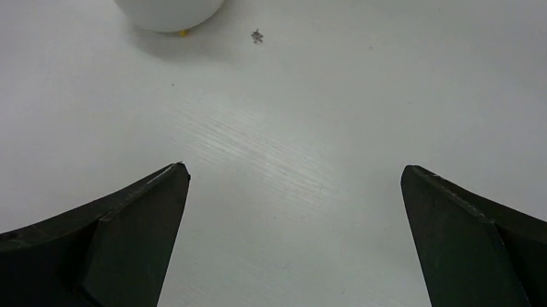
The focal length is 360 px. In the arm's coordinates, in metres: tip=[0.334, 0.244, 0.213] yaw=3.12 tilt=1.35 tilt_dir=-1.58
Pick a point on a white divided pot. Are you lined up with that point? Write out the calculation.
White divided pot: at (175, 4)
Spot straight below the gripper: (307, 253)
Gap right in the picture ~ -0.139 m
Gap up in the picture ~ 0.253 m
Picture right, in the arm's axes = (cos(yaw), sin(yaw)) = (cos(3.12), sin(3.12)) = (-1.000, 0.022)
Picture up, in the arm's axes = (-sin(yaw), cos(yaw)) = (-0.022, -1.000)
Move = gap right * picture right + gap up * picture up = -0.139 * (-1.000, 0.022) + 0.253 * (-0.022, -1.000) = (0.133, -0.256) m
Goal = tip + move = (0.334, 0.244) + (0.133, -0.256) = (0.467, -0.012) m
Length of the move = sqrt(0.133**2 + (-0.256)**2) = 0.288 m
Lined up (within 0.02 m)? 0.288 >= 0.02, so no
